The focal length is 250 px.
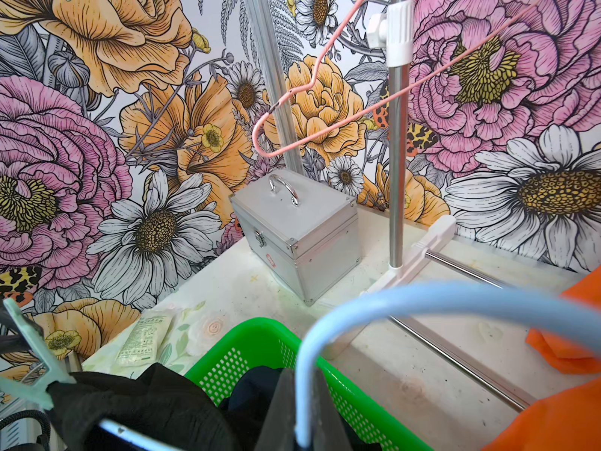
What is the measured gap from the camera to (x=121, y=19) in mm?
466

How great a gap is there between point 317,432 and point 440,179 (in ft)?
1.912

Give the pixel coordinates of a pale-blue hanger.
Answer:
(455,300)

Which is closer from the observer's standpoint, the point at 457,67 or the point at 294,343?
the point at 294,343

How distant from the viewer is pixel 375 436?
0.281 m

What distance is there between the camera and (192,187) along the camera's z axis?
25.11 inches

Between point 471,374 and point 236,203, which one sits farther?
point 236,203

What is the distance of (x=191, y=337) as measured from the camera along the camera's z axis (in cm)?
51.5

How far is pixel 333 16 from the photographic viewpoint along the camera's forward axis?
0.528 m

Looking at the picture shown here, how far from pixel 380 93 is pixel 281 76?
292 mm

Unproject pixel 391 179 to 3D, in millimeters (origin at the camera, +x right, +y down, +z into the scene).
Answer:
(132, -61, 367)

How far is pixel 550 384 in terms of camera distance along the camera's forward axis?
1.091 ft

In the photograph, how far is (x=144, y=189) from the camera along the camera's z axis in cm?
56.6

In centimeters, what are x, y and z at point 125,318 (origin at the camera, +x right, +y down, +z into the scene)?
(-42.6, 21.2, 61.0)

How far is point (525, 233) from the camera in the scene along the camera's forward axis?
481 millimetres

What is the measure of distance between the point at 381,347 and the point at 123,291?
1.905 ft

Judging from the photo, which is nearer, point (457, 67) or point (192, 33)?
point (457, 67)

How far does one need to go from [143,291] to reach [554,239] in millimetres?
875
